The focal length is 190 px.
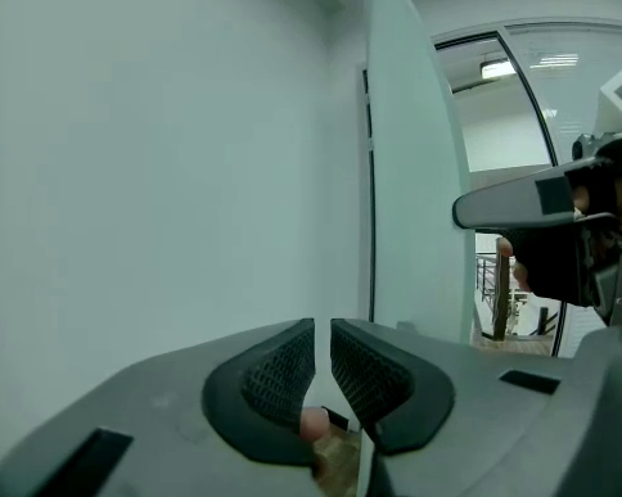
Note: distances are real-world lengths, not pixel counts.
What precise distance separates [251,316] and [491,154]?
3.211 meters

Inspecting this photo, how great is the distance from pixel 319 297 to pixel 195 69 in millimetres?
1229

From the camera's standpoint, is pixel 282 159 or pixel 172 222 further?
pixel 282 159

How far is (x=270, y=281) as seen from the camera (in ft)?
2.778

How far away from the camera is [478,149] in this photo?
6.292 ft

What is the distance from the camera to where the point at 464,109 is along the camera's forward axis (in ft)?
6.338

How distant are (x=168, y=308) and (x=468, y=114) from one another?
3691mm

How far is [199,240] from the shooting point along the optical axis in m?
0.627

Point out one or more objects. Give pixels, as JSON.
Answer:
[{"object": "door", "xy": [405, 180]}]

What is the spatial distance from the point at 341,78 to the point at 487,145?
91.40 inches

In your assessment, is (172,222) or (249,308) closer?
(172,222)

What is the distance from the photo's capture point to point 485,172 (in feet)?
6.247

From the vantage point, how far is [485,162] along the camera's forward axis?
6.186 feet

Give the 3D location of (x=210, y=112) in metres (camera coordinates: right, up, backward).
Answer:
(-0.399, 0.517, -0.598)

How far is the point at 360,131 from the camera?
99.6 centimetres

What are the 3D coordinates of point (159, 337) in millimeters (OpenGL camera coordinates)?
(-478, -294, -516)

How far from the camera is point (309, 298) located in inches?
40.27
